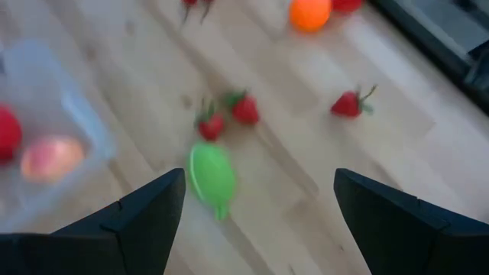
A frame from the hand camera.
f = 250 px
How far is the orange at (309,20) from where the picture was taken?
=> Close to 309 mm.
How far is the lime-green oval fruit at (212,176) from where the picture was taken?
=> Close to 259 mm.
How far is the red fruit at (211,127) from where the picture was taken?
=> Close to 284 mm.
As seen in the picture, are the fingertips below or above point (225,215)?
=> The fingertips appear above point (225,215) in the picture.
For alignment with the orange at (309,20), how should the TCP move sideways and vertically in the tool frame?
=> Move the gripper 72 mm to the right and 83 mm up.
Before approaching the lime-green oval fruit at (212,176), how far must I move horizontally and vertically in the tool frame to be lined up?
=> To line the gripper up with the lime-green oval fruit at (212,176) in its own frame, it should move 43 mm to the left and 75 mm down.
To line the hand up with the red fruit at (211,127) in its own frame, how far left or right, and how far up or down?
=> The alignment correction needed for the red fruit at (211,127) in the gripper's frame is 47 mm to the left and 34 mm down.
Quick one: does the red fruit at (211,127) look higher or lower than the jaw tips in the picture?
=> The red fruit at (211,127) is higher in the picture.
